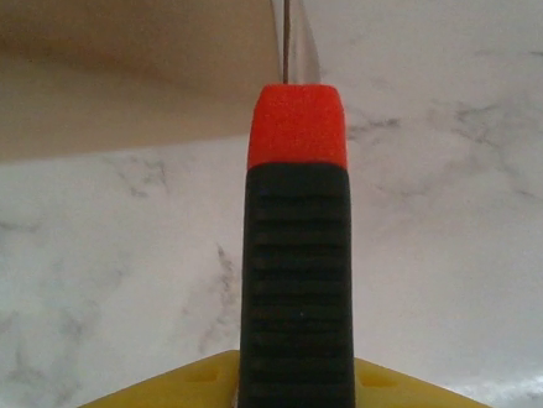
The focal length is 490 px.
(1) What's the camera's distance to the knife at column 292, row 265, in centimetres? A rough figure will do.
Solution: 6
(2) Say the depth of the spot at pixel column 304, row 319. I need it in centimetres. A rough figure will do.
Solution: 6
(3) Can you tell how far the spot at pixel column 152, row 11 is from the camera, in centimetres? A rough figure will do.
Solution: 18
(4) Using depth, how far is the spot at pixel column 369, row 184 from the knife at column 292, row 265, in centimetres? A rough figure will do.
Solution: 11
(5) In three-dimensional space, how far apart are the spot at pixel column 219, row 32 and the spot at pixel column 152, row 11, in centimetres? A rough figure will do.
Solution: 3
(6) What's the distance from my viewpoint to the spot at pixel column 369, row 184, in centimetres? A rough figure will do.
Solution: 17
(7) how far away is the spot at pixel column 356, row 281 from the camera in this shot
I need it in centimetres. A rough figure will do.
Solution: 17
(8) How far back from the lens is the spot at pixel column 260, row 293, in centimetres? A rough figure will do.
Solution: 6
